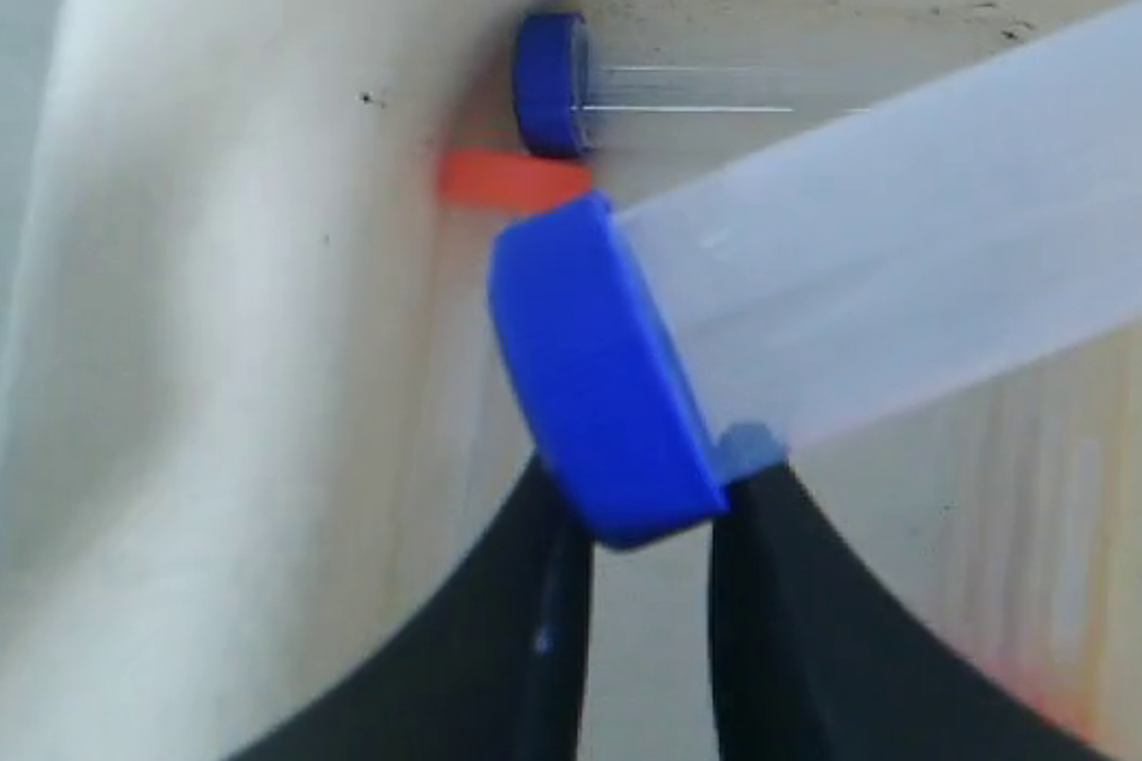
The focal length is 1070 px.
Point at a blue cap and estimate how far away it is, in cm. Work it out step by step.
Position in the image: (552, 40)
Opposite edges: (550, 14), (550, 155)
Size in the image = 155 - 14 = 141 px
Physical size ≈ 3.3 cm
Depth = focal length · physical size / size in the image = 1070 · 3.3 / 141 = 25.0 cm
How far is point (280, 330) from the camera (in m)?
0.200
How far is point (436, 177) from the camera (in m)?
0.258
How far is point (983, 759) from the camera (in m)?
0.063
